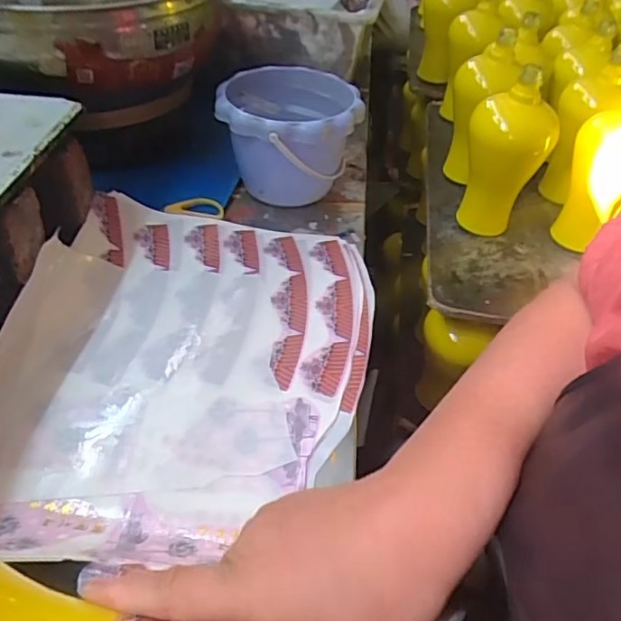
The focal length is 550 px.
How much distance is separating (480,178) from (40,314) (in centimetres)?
53.0

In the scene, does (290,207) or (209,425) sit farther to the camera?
(290,207)

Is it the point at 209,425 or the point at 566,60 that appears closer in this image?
the point at 209,425

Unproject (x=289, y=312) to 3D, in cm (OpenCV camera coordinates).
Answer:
(-2.0, 0.2, 51.2)

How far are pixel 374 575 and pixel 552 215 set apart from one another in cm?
73.1

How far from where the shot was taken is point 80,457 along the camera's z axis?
0.389 metres

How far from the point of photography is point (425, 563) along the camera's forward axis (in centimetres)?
22.8

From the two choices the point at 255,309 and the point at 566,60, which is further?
the point at 566,60

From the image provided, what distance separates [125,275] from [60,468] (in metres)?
0.205

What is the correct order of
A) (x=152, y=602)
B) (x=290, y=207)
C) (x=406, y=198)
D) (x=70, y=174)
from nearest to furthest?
1. (x=152, y=602)
2. (x=70, y=174)
3. (x=290, y=207)
4. (x=406, y=198)

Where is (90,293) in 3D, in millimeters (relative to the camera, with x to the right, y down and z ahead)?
(-196, -15, 492)

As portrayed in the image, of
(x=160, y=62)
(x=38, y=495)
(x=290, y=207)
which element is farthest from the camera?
(x=290, y=207)

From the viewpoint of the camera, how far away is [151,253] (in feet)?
1.823

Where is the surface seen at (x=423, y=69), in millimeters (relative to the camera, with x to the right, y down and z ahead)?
(253, -536, 1232)

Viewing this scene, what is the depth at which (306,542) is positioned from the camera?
230 millimetres

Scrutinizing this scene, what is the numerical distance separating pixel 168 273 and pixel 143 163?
0.705ft

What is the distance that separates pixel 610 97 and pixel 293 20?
44.3 cm

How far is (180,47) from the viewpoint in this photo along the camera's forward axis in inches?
21.86

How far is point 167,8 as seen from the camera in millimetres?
543

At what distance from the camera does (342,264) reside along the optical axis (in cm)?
57.2

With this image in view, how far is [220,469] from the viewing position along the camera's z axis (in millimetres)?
389

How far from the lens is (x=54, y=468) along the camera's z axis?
15.00 inches

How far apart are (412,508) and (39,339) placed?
0.336m
